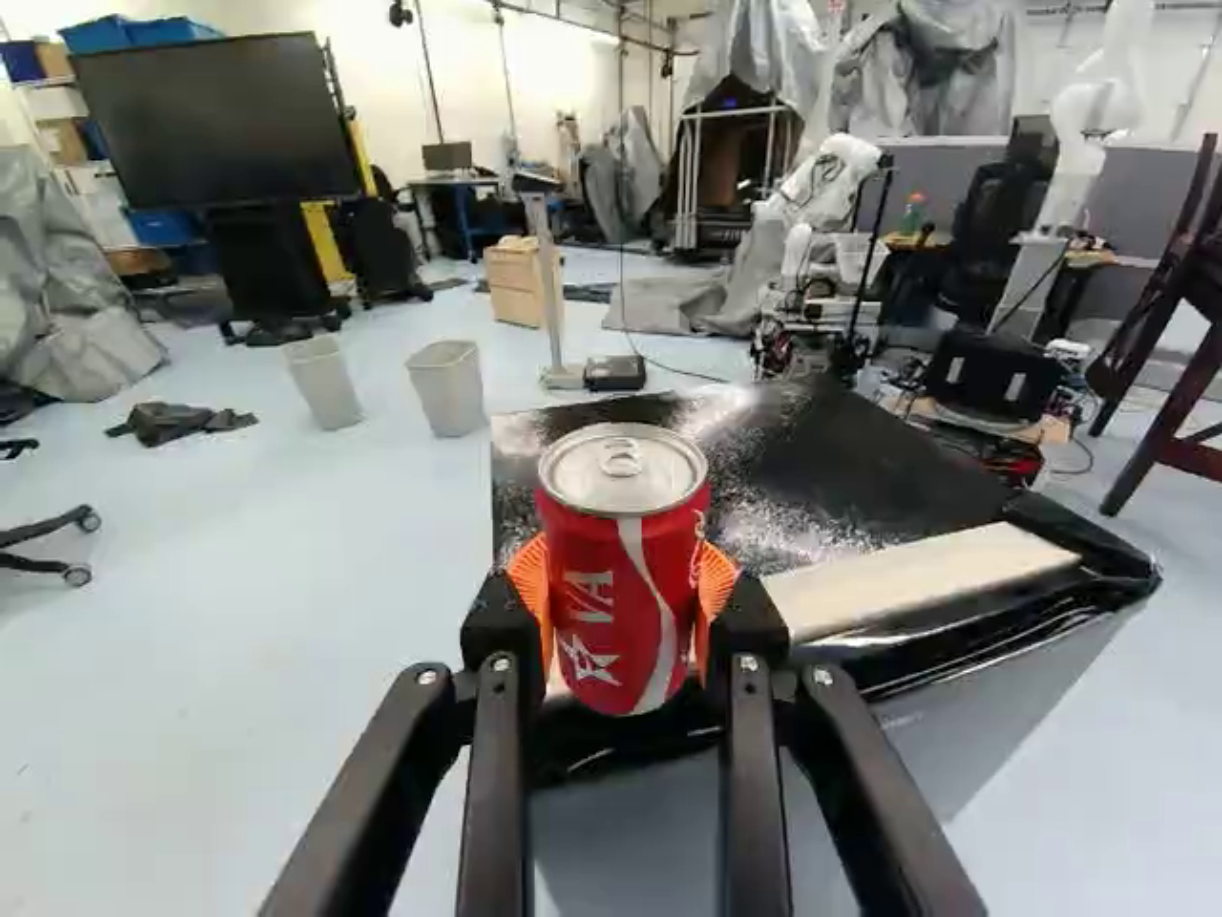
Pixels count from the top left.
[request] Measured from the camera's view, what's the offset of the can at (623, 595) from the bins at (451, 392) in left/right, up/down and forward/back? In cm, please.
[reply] Right by 80.8 cm, down by 42.5 cm and back by 193.2 cm
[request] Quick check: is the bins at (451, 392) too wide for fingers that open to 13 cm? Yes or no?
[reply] Yes
